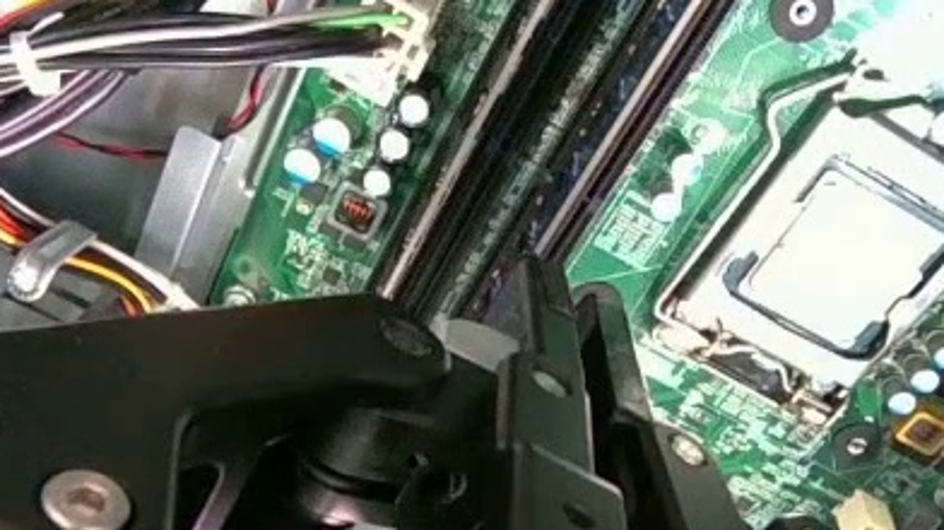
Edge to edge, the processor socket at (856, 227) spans 7 centimeters.
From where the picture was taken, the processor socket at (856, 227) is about 20 centimeters away.
